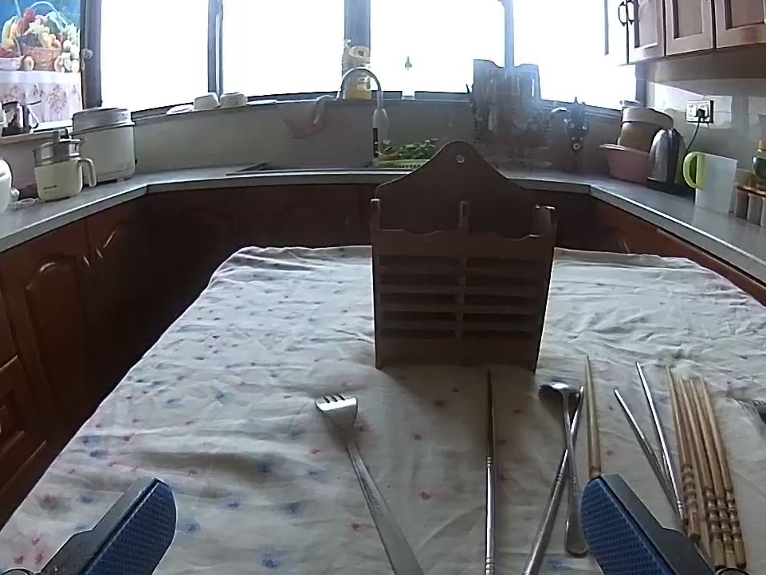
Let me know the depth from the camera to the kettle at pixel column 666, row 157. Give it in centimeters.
I'd estimate 134.5 cm.

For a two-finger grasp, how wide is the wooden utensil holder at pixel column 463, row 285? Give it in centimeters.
About 14.5 cm, judging by the image.

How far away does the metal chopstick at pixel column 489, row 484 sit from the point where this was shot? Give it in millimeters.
The depth is 274 mm.

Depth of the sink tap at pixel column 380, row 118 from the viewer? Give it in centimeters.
Depth: 171.1 cm.

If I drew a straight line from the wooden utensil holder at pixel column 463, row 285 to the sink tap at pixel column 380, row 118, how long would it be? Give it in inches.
60.6 in or so.

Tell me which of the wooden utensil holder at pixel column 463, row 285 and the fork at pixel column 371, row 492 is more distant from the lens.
The wooden utensil holder is deeper.

